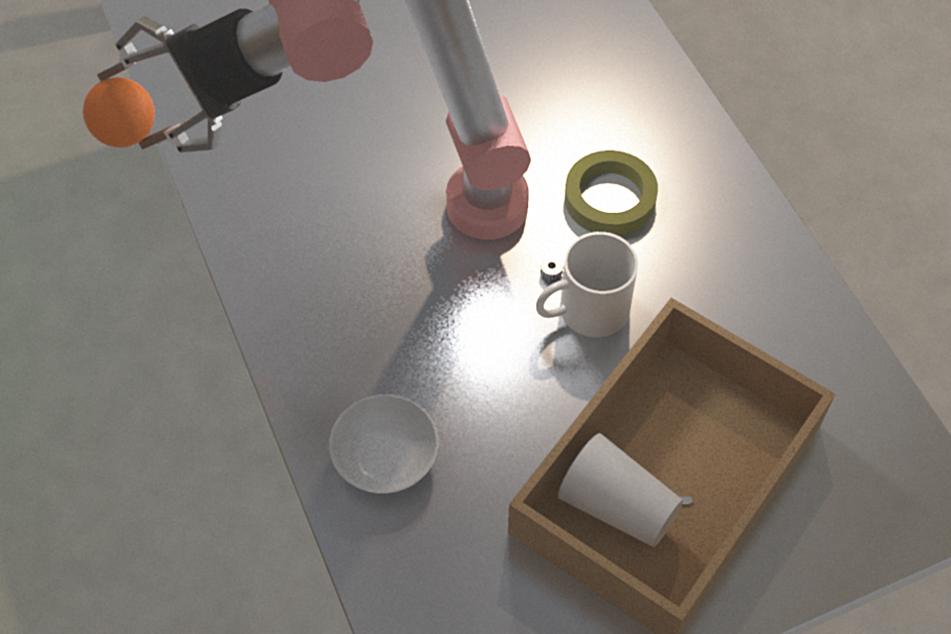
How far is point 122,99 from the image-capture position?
125.4cm

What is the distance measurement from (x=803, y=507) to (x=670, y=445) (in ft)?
0.499

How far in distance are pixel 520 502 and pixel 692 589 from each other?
185 mm

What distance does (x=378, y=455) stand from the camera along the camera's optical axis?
4.691 ft

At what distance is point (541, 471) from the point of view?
1.342 meters

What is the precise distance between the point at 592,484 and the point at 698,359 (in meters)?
0.232

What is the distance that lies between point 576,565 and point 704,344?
292mm

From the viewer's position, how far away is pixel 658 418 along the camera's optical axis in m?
1.453

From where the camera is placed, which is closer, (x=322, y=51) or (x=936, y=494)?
(x=322, y=51)

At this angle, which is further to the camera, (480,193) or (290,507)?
(290,507)

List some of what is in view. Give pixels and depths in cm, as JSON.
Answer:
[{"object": "gear", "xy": [551, 268], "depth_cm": 155.8}, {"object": "mug", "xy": [598, 272], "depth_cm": 153.8}]

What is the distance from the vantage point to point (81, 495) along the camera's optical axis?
7.056 feet

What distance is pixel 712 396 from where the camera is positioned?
1.467 metres

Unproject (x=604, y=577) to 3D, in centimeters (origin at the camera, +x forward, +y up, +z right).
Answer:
(130.4, -25.3, 12.6)

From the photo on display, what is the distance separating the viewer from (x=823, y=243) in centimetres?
240.6

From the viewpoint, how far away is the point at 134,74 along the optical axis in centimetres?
171.8

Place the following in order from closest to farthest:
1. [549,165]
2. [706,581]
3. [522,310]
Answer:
[706,581] → [522,310] → [549,165]

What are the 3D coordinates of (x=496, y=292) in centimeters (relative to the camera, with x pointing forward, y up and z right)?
(154.2, 2.8, 2.4)
